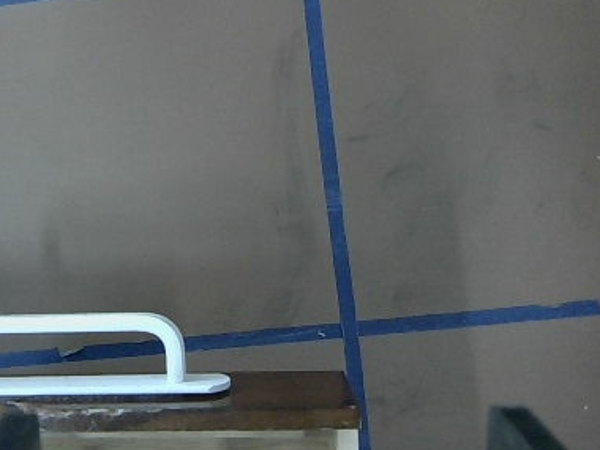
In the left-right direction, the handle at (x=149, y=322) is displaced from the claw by 3.7 cm to the left.
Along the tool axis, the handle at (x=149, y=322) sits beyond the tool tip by 16.9 cm.
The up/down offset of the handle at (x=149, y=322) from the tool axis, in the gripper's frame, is 3.3 cm down.
